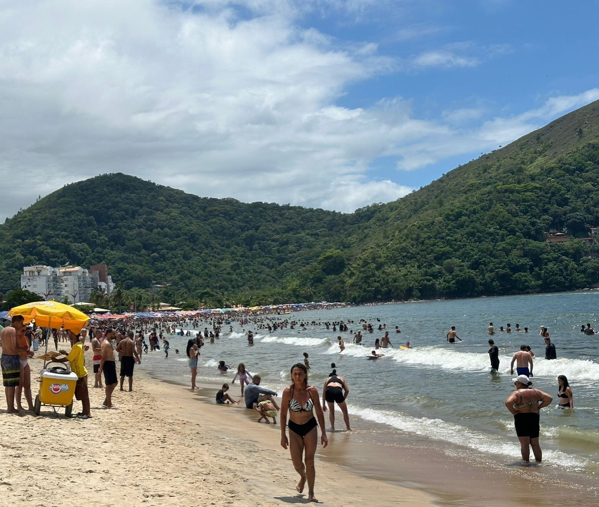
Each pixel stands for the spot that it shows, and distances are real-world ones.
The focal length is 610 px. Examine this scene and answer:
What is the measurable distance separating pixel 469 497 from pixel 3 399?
7.64 meters

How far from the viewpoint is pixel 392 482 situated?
7.25m

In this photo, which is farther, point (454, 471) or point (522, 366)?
point (522, 366)

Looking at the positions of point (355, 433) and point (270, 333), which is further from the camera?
point (270, 333)

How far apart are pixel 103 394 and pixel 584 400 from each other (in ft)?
32.8

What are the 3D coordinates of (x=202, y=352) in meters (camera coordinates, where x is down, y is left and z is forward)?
(5.83, 5.68, 35.84)

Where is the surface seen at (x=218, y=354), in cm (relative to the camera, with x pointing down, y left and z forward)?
(556, 449, 3359)

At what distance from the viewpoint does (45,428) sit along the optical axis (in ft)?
25.1

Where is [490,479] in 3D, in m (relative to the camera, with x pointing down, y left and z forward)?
(2.72, -2.29, 7.32)

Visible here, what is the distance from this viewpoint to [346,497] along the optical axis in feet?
20.4

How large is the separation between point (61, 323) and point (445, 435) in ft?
26.4

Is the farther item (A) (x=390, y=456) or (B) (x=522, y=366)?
(B) (x=522, y=366)

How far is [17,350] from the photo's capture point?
8539mm

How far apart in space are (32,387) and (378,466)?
26.5 feet

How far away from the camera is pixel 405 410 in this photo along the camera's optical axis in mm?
12812

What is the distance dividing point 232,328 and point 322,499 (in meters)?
65.7

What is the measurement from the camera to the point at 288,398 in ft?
19.1

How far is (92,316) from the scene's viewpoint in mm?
65375

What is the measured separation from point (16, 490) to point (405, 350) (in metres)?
23.2

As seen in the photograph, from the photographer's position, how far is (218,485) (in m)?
5.92

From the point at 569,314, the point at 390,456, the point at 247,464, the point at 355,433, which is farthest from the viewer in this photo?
the point at 569,314

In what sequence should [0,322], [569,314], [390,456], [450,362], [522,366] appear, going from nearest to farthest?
[390,456] → [522,366] → [450,362] → [0,322] → [569,314]

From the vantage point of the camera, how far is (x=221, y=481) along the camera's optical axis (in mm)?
6137
